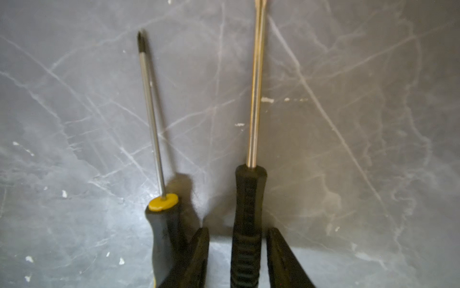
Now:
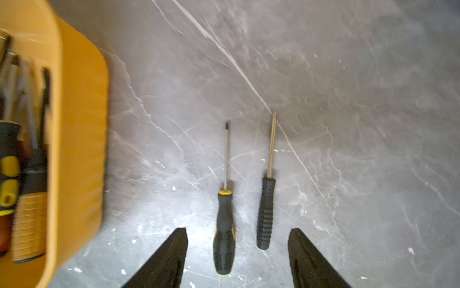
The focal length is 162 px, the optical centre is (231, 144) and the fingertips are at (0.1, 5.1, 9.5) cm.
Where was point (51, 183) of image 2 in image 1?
out of view
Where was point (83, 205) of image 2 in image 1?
out of view
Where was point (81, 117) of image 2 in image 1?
out of view
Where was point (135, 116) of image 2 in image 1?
out of view
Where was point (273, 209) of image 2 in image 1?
[261, 233]
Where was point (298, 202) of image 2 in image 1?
[322, 211]
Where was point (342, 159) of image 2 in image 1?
[439, 111]
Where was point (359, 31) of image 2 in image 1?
out of view
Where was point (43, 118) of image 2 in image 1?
out of view
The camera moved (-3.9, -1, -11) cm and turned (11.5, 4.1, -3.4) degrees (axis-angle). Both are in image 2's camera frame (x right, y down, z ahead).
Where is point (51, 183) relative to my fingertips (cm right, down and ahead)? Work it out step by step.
Match in image 1: out of view, so can't triangulate
Depth ≈ 12.1 cm
Right of the camera ≈ -13.6 cm
Down from the camera ≈ 2.7 cm
From the fingertips = (right, down, depth) - fingertips = (-13.6, 2.7, 12.1) - (0.1, 5.1, 9.5) = (-13.7, -2.4, 2.6) cm
Between the fingers? no
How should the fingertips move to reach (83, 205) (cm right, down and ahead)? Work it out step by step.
Match in image 1: out of view, so can't triangulate
Depth ≈ 15.2 cm
Right of the camera ≈ -14.0 cm
Down from the camera ≈ 5.4 cm
From the fingertips = (right, down, depth) - fingertips = (-14.0, 5.4, 15.2) - (0.1, 5.1, 9.5) = (-14.1, 0.3, 5.7) cm
Between the fingers? no
